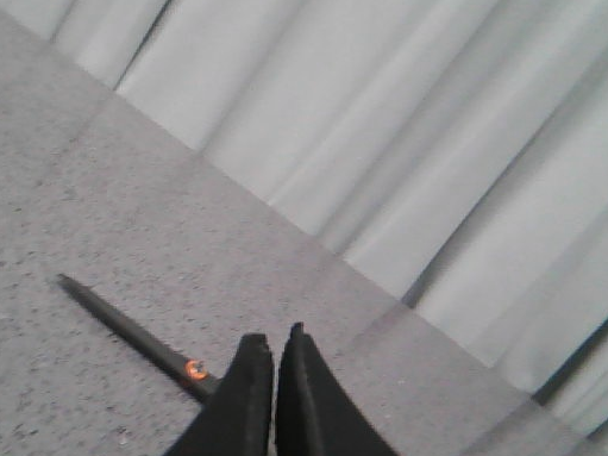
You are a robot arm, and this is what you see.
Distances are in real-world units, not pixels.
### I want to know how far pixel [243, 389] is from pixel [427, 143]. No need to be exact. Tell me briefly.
About 22 inches apart.

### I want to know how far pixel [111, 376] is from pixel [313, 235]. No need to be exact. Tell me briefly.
About 16 inches apart.

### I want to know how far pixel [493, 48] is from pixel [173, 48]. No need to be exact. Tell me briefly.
About 13 inches apart.

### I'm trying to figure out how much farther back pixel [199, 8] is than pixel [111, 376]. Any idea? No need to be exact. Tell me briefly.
12 inches.

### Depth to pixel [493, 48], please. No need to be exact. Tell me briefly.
Estimated at 24 inches.

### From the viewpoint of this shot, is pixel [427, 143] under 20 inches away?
no

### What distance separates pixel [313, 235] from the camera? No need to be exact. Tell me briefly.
26 inches, roughly.

